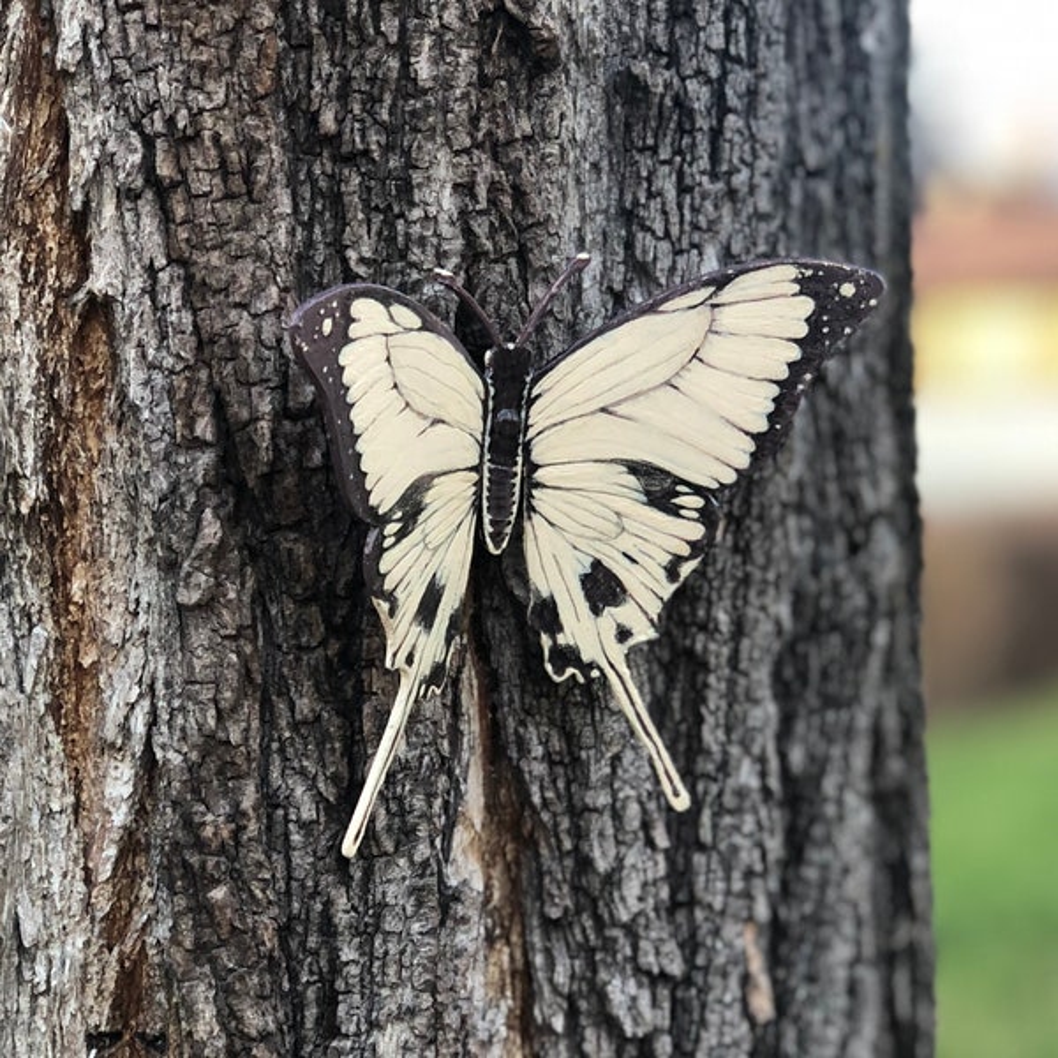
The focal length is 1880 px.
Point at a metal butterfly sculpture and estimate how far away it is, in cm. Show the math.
Location: (561, 461)
Opposite edges: (365, 561), (879, 291)
Size in pixels = sqrt((879 - 365)^2 + (561 - 291)^2) = 581 px
Actual size ≈ 19.8 cm
Distance = focal length * actual size / size in pixels = 1880 * 19.8 / 581 = 64.1 cm
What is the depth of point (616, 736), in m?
0.705
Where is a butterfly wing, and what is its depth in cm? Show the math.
Location: (402, 475)
Opposite edges: (355, 850), (387, 290)
Size in pixels = sqrt((387 - 355)^2 + (850 - 290)^2) = 561 px
Actual size ≈ 18.6 cm
Distance = focal length * actual size / size in pixels = 1880 * 18.6 / 561 = 62.3 cm
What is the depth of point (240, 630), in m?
0.654
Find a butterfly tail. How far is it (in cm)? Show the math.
Location: (379, 766)
Opposite edges: (346, 856), (411, 679)
Size in pixels = sqrt((411 - 346)^2 + (856 - 679)^2) = 189 px
Actual size ≈ 6.3 cm
Distance = focal length * actual size / size in pixels = 1880 * 6.3 / 189 = 62.7 cm
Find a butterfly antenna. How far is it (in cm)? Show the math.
Location: (552, 295)
Opposite edges: (515, 344), (584, 254)
Size in pixels = sqrt((584 - 515)^2 + (344 - 254)^2) = 113 px
Actual size ≈ 3.9 cm
Distance = focal length * actual size / size in pixels = 1880 * 3.9 / 113 = 64.9 cm
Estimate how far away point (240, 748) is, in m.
0.658
